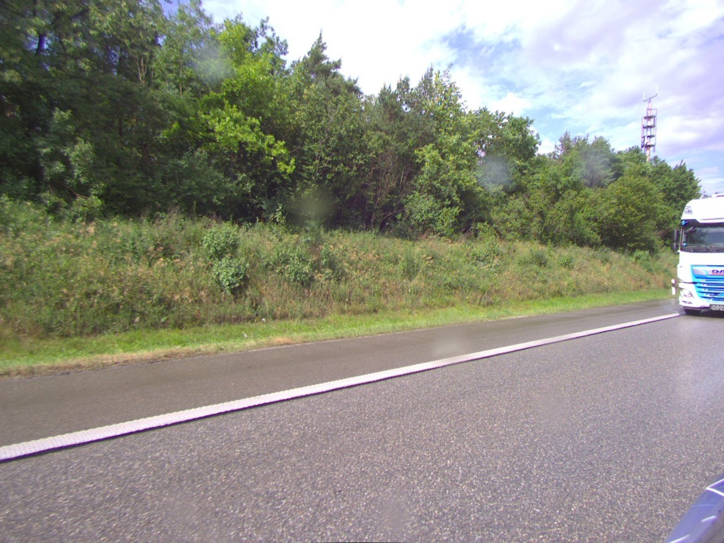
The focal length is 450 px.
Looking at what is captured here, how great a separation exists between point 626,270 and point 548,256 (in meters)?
9.76

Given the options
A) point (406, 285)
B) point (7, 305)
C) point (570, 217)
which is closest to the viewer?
point (7, 305)

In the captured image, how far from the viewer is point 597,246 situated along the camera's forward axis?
121 feet

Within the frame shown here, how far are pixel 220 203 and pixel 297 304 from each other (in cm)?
621

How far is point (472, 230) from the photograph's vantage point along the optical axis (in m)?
26.5

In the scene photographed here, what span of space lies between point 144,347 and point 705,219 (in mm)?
16483

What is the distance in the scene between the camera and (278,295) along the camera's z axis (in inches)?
497

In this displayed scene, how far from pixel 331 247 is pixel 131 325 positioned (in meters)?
6.31

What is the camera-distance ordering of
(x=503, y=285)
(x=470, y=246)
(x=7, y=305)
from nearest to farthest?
(x=7, y=305), (x=503, y=285), (x=470, y=246)

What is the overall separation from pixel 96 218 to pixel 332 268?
287 inches

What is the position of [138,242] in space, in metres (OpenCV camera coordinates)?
(-5.66, -0.71, 11.33)

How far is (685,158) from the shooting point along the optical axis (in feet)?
168

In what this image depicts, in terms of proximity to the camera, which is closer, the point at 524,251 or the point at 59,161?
the point at 59,161

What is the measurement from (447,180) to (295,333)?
18.0m

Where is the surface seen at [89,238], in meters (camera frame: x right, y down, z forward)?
(-7.02, -0.83, 11.51)

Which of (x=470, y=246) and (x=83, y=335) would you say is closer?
(x=83, y=335)

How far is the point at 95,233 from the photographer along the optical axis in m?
11.9

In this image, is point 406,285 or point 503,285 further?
point 503,285

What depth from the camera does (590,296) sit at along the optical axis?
2378cm

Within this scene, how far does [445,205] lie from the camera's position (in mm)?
23963

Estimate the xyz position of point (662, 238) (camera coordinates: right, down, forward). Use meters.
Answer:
(31.50, -3.31, 47.22)

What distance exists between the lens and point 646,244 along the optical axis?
137ft

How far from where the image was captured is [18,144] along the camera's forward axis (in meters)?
12.2
